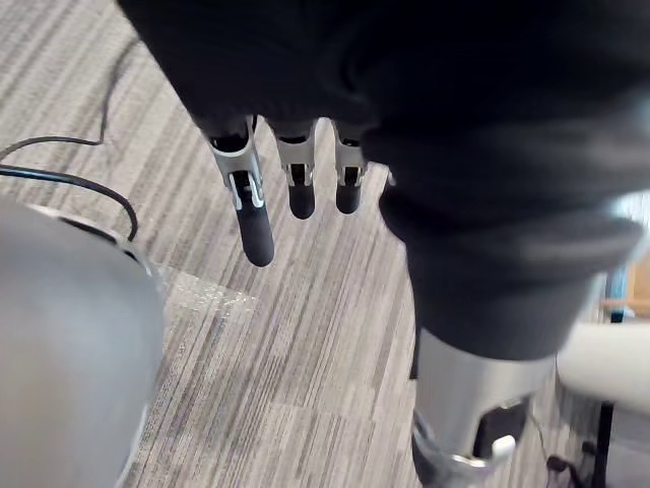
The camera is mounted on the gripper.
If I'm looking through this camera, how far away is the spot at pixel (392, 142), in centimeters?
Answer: 6.3
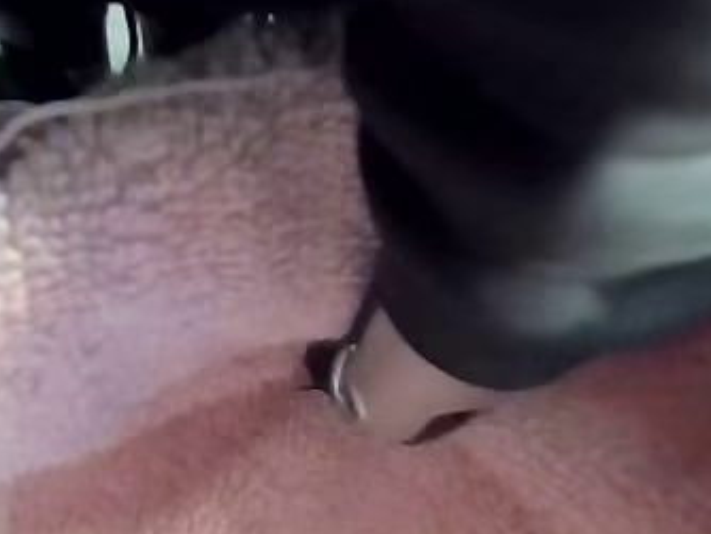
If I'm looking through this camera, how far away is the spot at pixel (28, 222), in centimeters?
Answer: 9.4
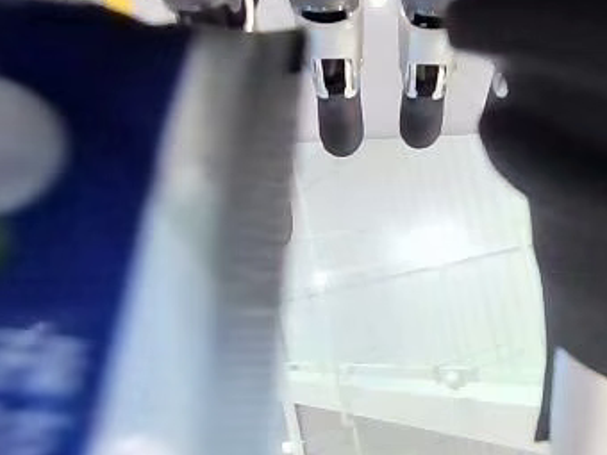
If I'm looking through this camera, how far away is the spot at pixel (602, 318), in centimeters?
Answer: 7.5
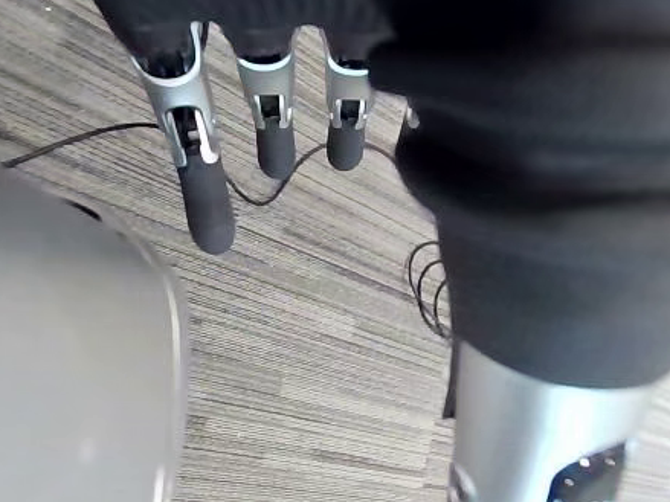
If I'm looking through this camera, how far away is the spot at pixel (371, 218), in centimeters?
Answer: 85.0
